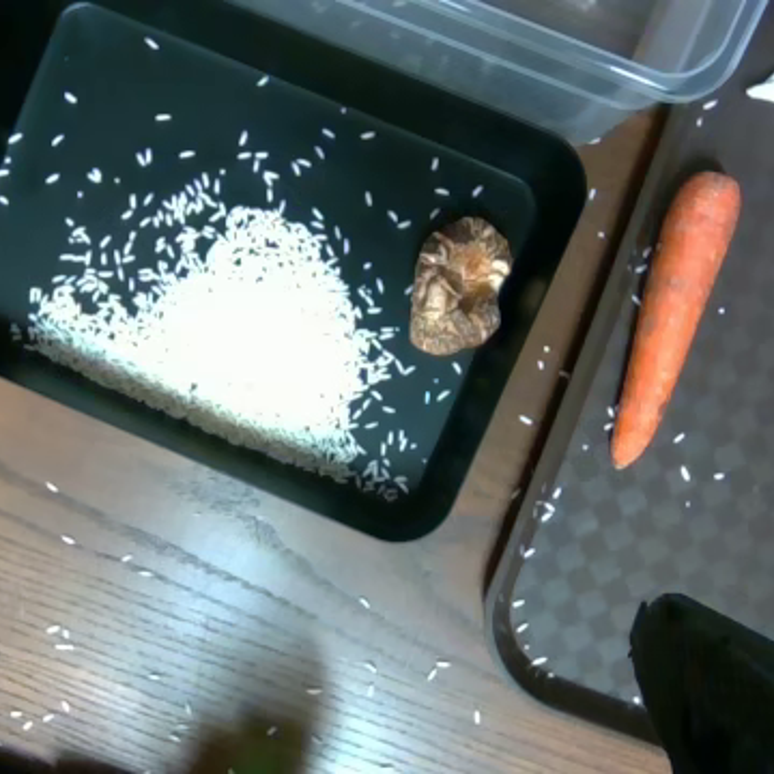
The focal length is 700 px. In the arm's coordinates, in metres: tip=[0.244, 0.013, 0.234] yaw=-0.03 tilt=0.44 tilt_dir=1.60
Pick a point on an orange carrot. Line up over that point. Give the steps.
Orange carrot: pixel (704, 211)
Where the gripper would land: (317, 448)
Gap right in the picture ~ 0.167 m
Gap up in the picture ~ 0.108 m
Picture right, in the arm's axes = (cos(yaw), sin(yaw)) = (cos(-0.03), sin(-0.03)) = (1.000, -0.030)
Picture up, in the arm's axes = (-sin(yaw), cos(yaw)) = (0.030, 1.000)
Move = gap right * picture right + gap up * picture up = 0.167 * (1.000, -0.030) + 0.108 * (0.030, 1.000) = (0.170, 0.103) m
New position = tip + move = (0.244, 0.013) + (0.170, 0.103) = (0.414, 0.116) m
Distance to move = sqrt(0.170**2 + 0.103**2) = 0.199 m
Lined up already (within 0.02 m)? 0.199 >= 0.02, so no
